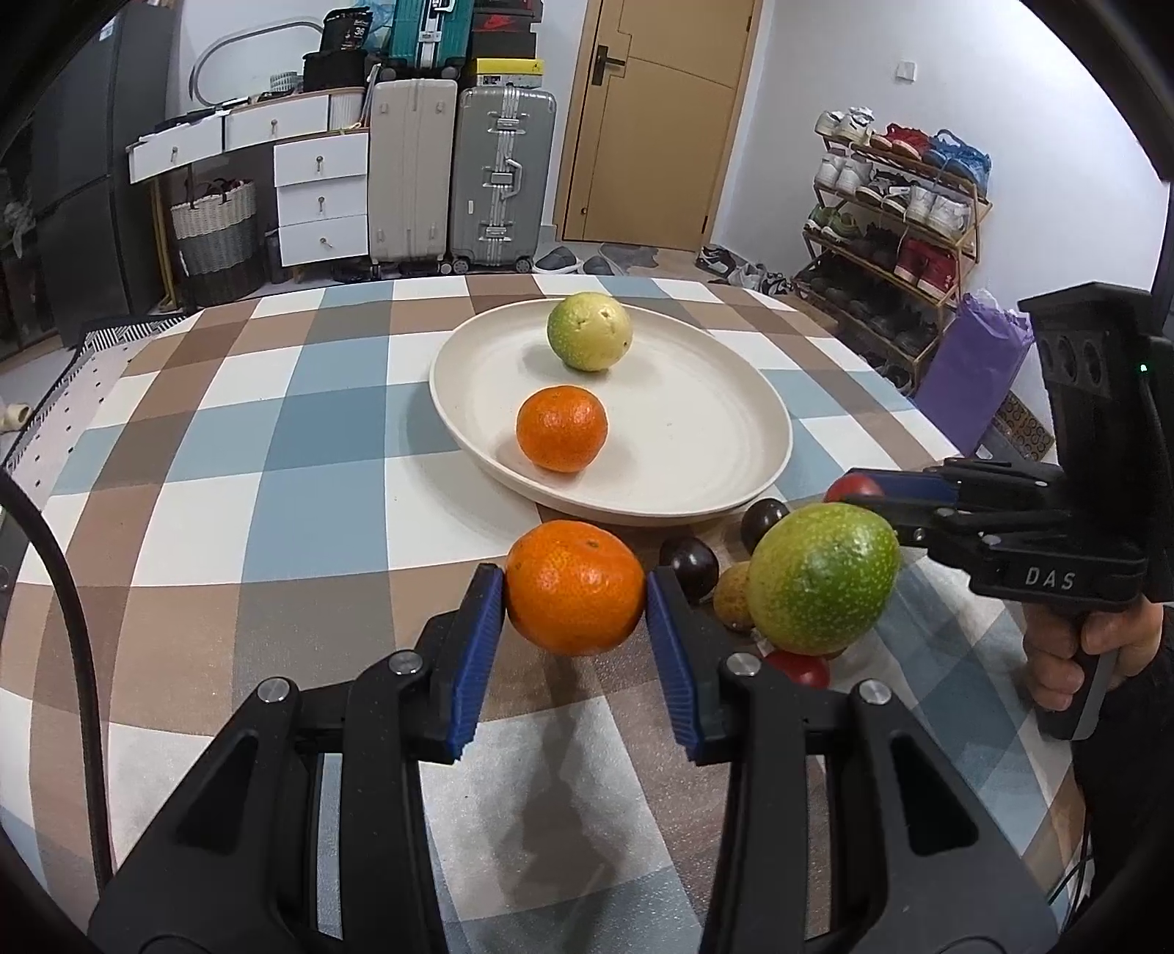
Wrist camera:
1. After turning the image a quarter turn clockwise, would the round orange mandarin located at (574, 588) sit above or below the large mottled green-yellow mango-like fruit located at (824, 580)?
above
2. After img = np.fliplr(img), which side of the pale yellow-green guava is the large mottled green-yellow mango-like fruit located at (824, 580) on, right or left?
left
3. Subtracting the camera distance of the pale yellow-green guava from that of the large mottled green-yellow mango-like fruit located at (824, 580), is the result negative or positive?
negative
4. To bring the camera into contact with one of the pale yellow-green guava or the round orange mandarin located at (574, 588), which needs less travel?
the round orange mandarin
